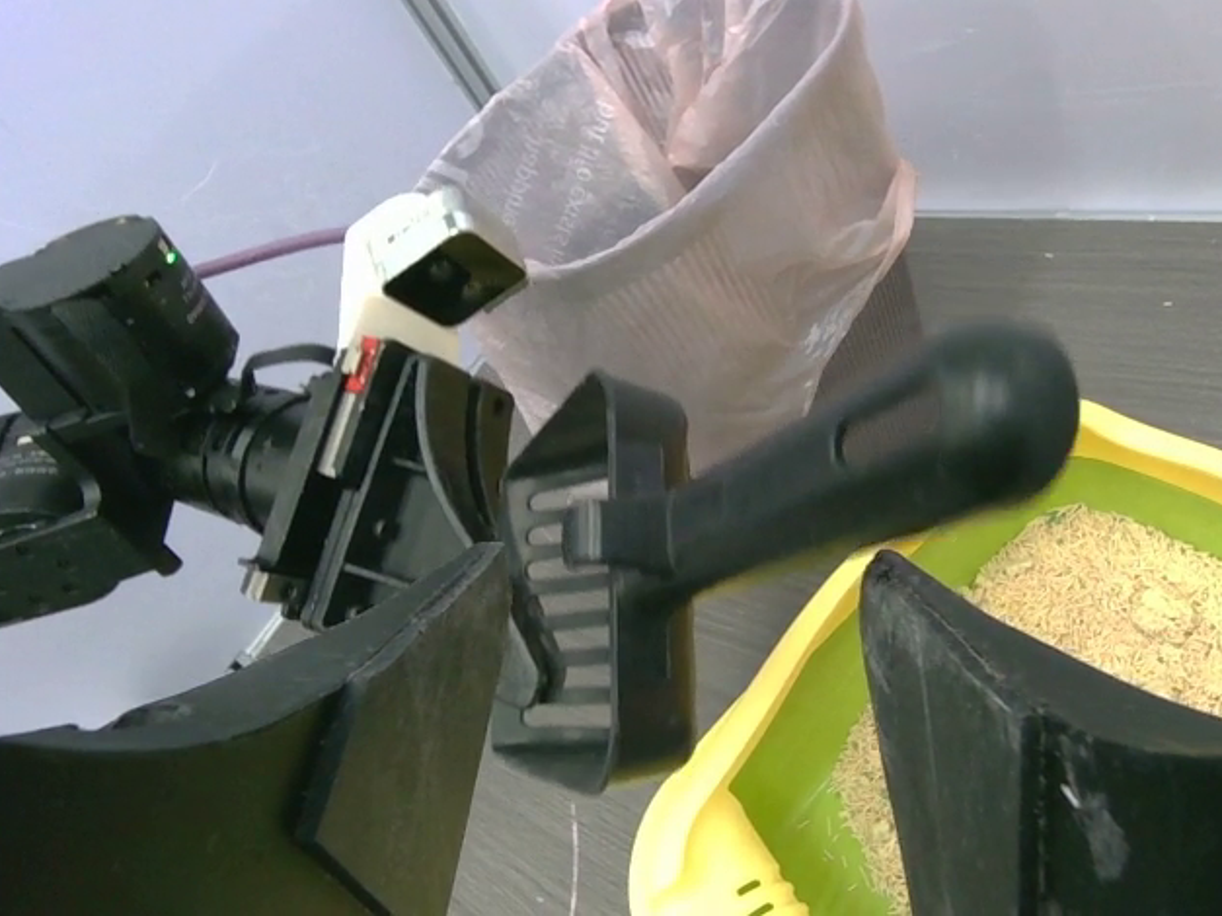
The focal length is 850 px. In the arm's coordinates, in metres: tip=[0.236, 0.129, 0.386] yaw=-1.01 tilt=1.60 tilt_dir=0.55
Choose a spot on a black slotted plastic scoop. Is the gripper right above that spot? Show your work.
Black slotted plastic scoop: at (940, 447)
Going straight down, the gripper lands at: (699, 584)
Error right in the picture ≈ 0.049 m
Error up in the picture ≈ -0.019 m, after correcting for the viewing angle (in raw pixels, the point is above the landing spot)
Picture right, in the arm's axes = (cos(yaw), sin(yaw)) = (cos(-1.01), sin(-1.01)) = (0.532, -0.847)
Picture up, in the arm's axes = (-sin(yaw), cos(yaw)) = (0.847, 0.532)
Move = error right * picture right + error up * picture up = 0.049 * (0.532, -0.847) + (-0.019) * (0.847, 0.532) = (0.010, -0.052) m
Target = tip + move = (0.236, 0.129) + (0.010, -0.052) = (0.246, 0.077) m
Distance to move = sqrt(0.010^2 + (-0.052)^2) = 0.053 m
Lined up (within 0.02 m)? 0.053 >= 0.02, so no
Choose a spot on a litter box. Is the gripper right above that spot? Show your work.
Litter box: at (745, 846)
Going straight down, the gripper lands at: (699, 584)
Error right in the picture ≈ -0.100 m, after correcting for the viewing angle (in raw pixels, the point is right of the landing spot)
Error up in the picture ≈ 0.046 m, after correcting for the viewing angle (in raw pixels, the point is below the landing spot)
Picture right, in the arm's axes = (cos(yaw), sin(yaw)) = (cos(-1.01), sin(-1.01)) = (0.532, -0.847)
Picture up, in the arm's axes = (-sin(yaw), cos(yaw)) = (0.847, 0.532)
Move = error right * picture right + error up * picture up = -0.100 * (0.532, -0.847) + 0.046 * (0.847, 0.532) = (-0.014, 0.109) m
Target = tip + move = (0.236, 0.129) + (-0.014, 0.109) = (0.222, 0.238) m
Distance to move = sqrt((-0.014)^2 + 0.109^2) = 0.110 m
Lined up (within 0.02 m)? 0.110 >= 0.02, so no
